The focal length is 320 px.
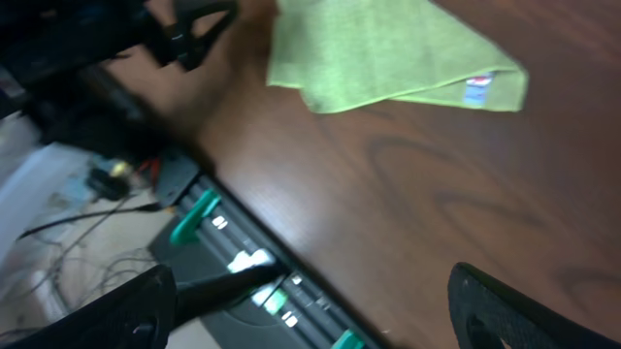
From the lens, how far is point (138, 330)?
78mm

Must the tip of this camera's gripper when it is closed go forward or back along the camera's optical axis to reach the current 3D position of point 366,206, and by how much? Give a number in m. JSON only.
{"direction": "forward", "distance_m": 0.276}

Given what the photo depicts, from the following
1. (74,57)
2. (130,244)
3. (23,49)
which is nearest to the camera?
(23,49)

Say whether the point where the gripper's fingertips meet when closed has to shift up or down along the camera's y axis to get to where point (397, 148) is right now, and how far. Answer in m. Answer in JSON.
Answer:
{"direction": "up", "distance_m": 0.064}

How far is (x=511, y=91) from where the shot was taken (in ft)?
1.140

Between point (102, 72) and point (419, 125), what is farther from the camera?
point (102, 72)

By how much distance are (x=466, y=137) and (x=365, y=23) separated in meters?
0.193

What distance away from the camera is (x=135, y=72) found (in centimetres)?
49.9

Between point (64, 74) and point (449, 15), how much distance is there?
41.8cm

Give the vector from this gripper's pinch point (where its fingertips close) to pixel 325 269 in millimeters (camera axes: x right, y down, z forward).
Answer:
(21, 80, 276)

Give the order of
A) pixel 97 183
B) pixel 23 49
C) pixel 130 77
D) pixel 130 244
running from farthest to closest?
pixel 130 77, pixel 130 244, pixel 97 183, pixel 23 49

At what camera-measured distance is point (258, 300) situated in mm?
368

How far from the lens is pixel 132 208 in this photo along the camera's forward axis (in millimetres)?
449

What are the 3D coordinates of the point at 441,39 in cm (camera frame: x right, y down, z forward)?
(16.1, -16.1, 37.7)

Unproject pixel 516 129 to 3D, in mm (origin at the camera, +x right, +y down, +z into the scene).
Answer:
(230, -48, 343)

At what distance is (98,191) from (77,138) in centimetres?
11.7

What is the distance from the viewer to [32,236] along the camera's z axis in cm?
49.2

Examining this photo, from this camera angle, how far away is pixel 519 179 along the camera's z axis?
1.097 feet

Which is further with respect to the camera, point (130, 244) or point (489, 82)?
point (130, 244)

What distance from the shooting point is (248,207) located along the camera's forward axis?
410mm

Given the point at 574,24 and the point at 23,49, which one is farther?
the point at 574,24

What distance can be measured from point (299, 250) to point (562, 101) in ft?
1.102

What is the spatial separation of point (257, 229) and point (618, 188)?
38.2 centimetres

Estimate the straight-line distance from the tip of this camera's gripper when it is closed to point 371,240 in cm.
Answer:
28.2

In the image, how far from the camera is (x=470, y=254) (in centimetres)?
33.5

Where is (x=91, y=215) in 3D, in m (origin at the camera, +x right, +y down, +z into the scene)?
(-0.324, 0.064, 0.468)

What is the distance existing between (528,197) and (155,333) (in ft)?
1.208
